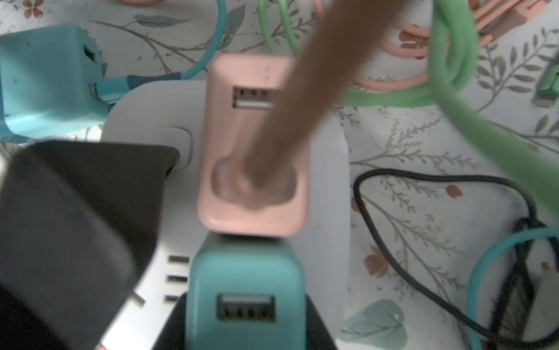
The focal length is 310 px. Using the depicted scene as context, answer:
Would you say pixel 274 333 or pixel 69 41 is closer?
pixel 274 333

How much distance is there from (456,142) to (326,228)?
83 millimetres

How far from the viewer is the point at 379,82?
154 millimetres

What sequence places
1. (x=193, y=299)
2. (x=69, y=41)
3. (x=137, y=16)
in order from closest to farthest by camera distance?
1. (x=193, y=299)
2. (x=69, y=41)
3. (x=137, y=16)

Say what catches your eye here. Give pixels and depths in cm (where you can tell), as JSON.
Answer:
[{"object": "rounded matte pink plug", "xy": [250, 131]}, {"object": "boxy teal plug", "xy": [243, 281], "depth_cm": 7.1}, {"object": "smooth white socket", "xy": [327, 160]}]

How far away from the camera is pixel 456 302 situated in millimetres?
155

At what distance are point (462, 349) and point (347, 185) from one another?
0.300ft

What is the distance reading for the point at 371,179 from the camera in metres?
0.153

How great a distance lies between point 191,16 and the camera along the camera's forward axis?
14.7 centimetres

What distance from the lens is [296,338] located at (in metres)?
0.073

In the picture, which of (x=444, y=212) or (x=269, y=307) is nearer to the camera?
(x=269, y=307)

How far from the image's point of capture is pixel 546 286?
144 mm

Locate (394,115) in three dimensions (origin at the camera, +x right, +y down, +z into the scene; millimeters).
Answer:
(54, -27, 155)

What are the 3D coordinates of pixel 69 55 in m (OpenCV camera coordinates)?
(-0.089, -0.047, 0.118)

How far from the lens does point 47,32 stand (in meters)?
0.117

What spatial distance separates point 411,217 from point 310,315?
0.086 metres

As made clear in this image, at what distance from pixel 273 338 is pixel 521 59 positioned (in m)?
0.172

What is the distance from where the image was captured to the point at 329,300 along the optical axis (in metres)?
0.118
